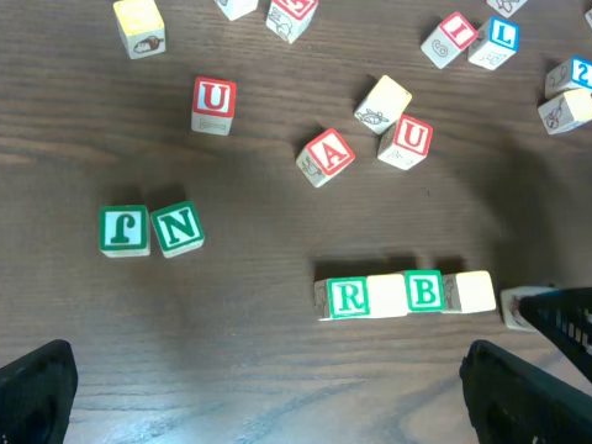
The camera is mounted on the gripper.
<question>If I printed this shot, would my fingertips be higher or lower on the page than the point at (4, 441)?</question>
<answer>higher</answer>
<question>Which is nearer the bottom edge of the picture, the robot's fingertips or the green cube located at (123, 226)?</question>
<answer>the robot's fingertips</answer>
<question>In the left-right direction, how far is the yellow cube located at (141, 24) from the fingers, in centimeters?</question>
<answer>9.2 left</answer>
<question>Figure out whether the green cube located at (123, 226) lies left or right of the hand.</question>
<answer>left</answer>
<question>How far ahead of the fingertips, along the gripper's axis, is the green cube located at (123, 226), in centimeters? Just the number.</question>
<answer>16.2</answer>
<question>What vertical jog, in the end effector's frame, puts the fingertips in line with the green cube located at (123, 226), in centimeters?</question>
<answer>4.5 down</answer>
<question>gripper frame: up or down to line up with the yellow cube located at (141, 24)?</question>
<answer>up</answer>
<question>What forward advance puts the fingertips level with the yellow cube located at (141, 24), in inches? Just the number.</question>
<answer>10.2</answer>
